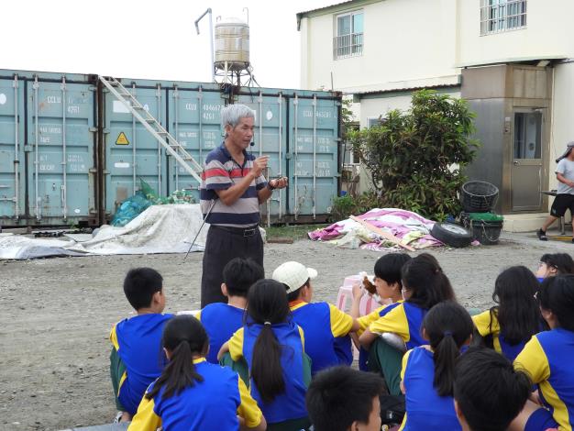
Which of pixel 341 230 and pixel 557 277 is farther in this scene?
pixel 341 230

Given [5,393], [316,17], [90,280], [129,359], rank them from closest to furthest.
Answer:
[129,359]
[5,393]
[90,280]
[316,17]

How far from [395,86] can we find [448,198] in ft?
18.2

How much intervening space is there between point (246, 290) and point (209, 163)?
125 centimetres

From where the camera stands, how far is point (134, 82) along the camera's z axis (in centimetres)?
1387

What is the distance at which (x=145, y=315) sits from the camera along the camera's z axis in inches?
167

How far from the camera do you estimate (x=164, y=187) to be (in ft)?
46.7

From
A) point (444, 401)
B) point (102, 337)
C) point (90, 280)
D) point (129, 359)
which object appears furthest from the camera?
point (90, 280)

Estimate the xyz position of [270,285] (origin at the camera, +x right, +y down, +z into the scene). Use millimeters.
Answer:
(-75, 326, 3730)

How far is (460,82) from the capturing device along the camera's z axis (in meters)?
15.9

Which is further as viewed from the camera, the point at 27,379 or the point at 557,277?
the point at 27,379

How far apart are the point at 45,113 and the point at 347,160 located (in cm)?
935

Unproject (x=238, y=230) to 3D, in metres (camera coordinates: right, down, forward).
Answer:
(-0.33, 0.10, 5.42)

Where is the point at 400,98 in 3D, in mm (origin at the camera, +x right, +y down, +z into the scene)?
(2476, -2557, 17547)

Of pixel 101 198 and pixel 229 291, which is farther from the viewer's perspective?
pixel 101 198

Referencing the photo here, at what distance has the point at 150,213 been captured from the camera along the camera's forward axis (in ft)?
41.2

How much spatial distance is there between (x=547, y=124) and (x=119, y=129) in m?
8.12

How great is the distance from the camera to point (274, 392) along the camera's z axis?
3.67m

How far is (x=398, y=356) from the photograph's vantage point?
4.27 metres

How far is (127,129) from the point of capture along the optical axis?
13898 mm

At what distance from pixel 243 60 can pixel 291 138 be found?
18.1 ft

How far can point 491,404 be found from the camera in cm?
258

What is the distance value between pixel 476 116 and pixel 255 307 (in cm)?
1229
